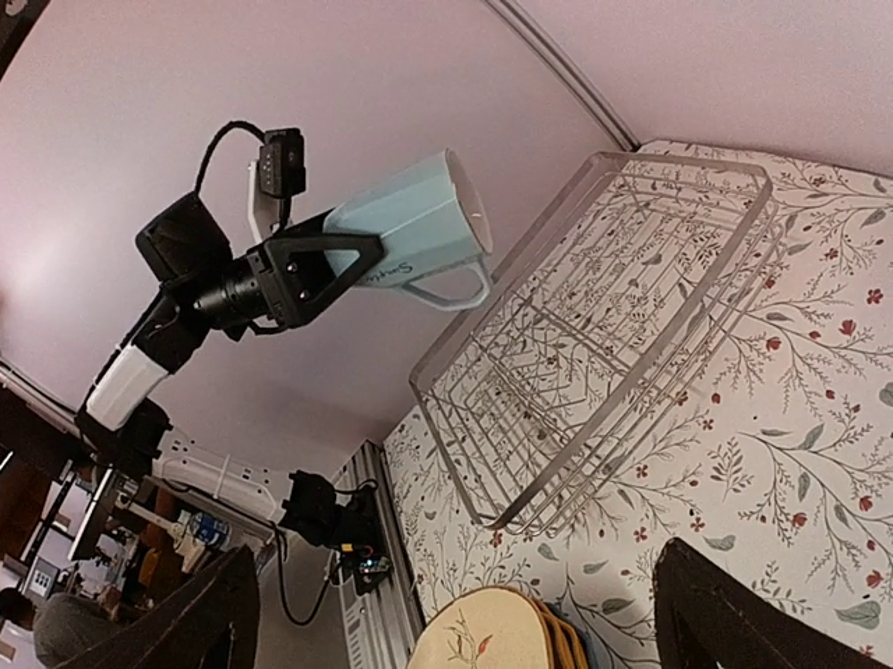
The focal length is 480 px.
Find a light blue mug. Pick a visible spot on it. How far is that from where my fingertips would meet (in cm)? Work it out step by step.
Where the fingertips would meet: at (454, 575), depth: about 9.3 cm
Light blue mug: at (426, 215), depth: about 28.7 cm
Forward = object depth - fingertip depth = 28.7 - 9.3 = 19.4 cm
Right of the fingertips: about -1.5 cm
Down from the fingertips: about -12.4 cm
Total distance = sqrt(forward^2 + right^2 + down^2) = sqrt(19.4^2 + (-1.5)^2 + (-12.4)^2) = 23.1 cm
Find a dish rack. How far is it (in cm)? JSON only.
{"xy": [544, 386], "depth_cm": 58.5}
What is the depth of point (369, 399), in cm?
84.1
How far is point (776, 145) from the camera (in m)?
0.465
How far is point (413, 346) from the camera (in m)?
0.824
